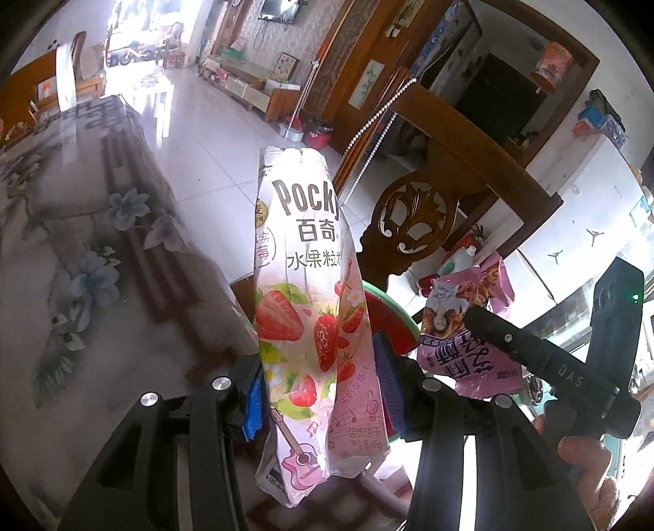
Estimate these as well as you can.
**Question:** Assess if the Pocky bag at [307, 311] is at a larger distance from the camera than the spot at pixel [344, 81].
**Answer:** no

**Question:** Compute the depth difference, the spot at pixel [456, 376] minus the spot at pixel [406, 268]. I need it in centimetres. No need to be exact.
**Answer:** -37

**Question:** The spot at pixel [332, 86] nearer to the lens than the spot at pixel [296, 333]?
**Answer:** no

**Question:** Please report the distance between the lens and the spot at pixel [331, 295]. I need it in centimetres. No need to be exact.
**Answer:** 10

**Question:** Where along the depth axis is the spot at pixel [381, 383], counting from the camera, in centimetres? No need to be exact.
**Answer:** 10

